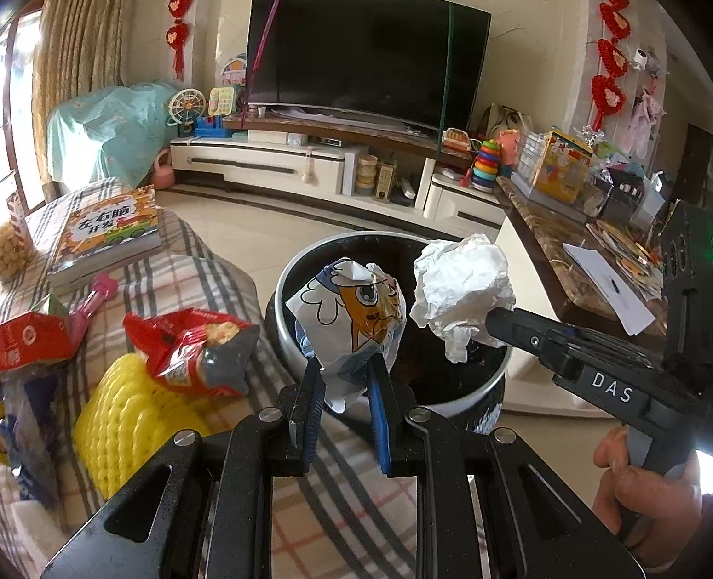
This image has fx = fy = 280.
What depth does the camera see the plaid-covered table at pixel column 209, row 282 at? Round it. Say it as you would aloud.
Twenty-two centimetres.
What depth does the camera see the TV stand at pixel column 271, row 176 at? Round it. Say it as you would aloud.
One hundred thirty-one centimetres.
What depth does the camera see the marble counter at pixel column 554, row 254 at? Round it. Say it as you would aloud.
Forty-seven centimetres.
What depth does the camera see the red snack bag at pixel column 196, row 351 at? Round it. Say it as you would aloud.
Twelve centimetres.
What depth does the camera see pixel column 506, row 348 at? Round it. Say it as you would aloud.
Nineteen centimetres.
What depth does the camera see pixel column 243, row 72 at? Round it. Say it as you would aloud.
One hundred twenty-two centimetres.
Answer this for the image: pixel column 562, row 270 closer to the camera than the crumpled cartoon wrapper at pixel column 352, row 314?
No.
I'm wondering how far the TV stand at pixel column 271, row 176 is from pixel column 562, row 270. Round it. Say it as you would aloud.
One hundred thirty-one centimetres.
